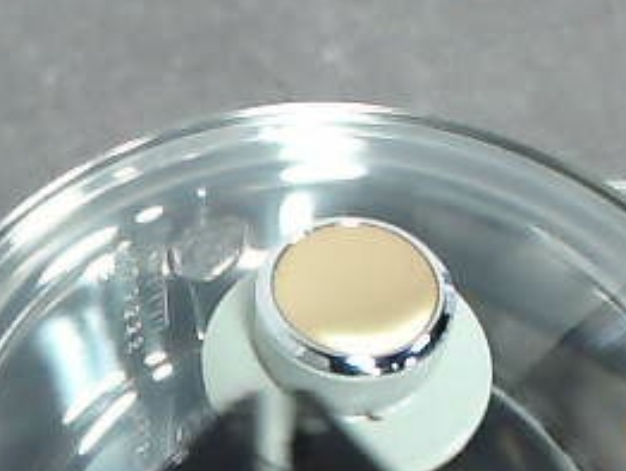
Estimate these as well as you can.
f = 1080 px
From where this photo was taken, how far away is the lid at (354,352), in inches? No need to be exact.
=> ~9 inches
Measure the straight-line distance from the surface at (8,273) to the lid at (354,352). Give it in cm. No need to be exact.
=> ~13 centimetres
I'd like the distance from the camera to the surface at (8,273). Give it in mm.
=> ~315 millimetres
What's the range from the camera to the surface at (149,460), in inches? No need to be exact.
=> ~14 inches
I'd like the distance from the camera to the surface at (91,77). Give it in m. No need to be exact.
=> ~0.58 metres
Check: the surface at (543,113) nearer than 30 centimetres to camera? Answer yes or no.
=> No
